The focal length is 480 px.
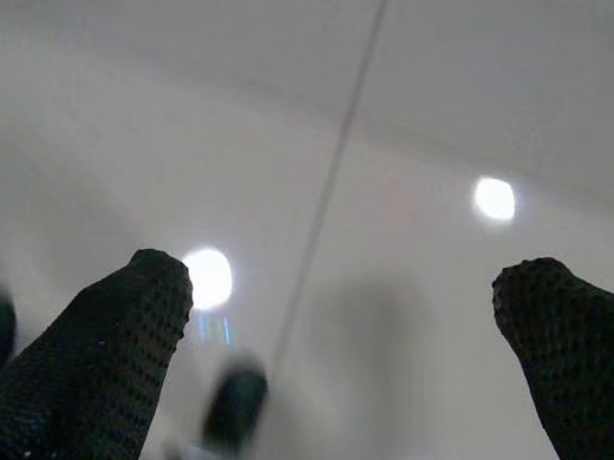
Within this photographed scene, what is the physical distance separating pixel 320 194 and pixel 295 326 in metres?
0.183

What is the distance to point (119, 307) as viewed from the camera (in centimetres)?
7.5

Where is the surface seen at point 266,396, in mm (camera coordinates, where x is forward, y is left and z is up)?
(612, 53, -214)

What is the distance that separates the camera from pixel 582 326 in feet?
0.249

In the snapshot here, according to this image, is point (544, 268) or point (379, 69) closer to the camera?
point (544, 268)

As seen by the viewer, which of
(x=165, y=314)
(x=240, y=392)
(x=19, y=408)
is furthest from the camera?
(x=240, y=392)

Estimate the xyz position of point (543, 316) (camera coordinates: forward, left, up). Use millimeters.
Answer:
(86, -43, -16)

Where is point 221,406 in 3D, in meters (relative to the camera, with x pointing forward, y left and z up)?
(0.607, 0.110, -0.225)

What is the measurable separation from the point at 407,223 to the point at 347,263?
102 mm

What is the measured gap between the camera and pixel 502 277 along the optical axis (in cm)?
10.1

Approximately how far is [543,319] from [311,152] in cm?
60.0

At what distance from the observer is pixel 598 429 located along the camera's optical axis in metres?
0.070

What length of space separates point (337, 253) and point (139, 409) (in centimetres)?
57.9

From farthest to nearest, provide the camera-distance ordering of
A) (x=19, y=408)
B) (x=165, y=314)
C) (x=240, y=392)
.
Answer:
(x=240, y=392)
(x=165, y=314)
(x=19, y=408)

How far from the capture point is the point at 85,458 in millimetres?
61

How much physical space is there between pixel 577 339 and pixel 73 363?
0.248 ft

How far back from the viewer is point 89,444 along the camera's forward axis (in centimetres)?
6.2

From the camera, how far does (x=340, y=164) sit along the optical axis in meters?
0.670

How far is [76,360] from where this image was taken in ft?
0.210

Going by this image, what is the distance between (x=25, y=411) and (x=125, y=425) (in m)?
0.018

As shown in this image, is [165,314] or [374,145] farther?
[374,145]

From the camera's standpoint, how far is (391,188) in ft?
2.195

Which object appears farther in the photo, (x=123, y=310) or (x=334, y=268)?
(x=334, y=268)
